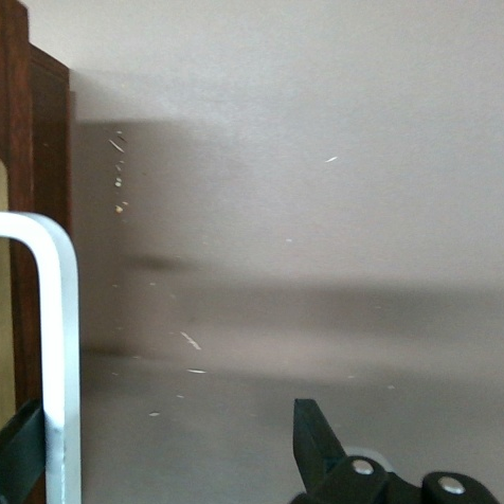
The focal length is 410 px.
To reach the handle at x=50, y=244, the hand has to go left.
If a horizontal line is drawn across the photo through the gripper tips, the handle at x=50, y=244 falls above it.
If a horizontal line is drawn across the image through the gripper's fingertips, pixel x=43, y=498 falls below it.
